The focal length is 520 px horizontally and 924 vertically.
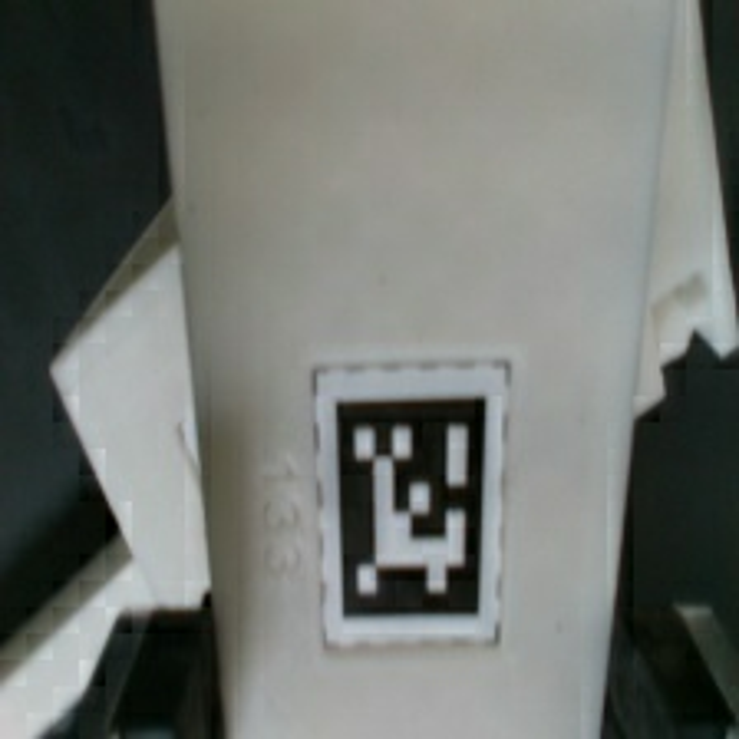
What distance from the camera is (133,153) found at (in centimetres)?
22.0

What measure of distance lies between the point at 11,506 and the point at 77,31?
136mm

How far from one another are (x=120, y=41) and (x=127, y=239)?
0.05 m

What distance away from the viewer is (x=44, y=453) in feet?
0.81

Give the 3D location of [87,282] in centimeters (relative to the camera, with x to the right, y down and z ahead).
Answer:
(-12.6, -2.0, 23.0)

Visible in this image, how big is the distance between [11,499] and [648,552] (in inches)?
12.40

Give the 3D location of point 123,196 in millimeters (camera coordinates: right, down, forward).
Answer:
(-107, -40, 223)

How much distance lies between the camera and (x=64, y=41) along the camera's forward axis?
21.1cm

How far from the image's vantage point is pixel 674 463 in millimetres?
253

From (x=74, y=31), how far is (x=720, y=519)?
317mm

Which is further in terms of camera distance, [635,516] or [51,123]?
[635,516]

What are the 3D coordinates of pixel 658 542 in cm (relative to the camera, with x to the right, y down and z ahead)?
(14.2, 5.1, 26.3)

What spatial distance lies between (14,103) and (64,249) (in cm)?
3.8

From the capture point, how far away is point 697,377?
0.24 m

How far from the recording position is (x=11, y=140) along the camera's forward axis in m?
0.22

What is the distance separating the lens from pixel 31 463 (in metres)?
0.25

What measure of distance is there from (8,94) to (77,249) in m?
0.04

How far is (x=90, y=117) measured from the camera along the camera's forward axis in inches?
8.54

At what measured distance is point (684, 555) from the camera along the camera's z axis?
263mm

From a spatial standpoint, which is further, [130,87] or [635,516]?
[635,516]
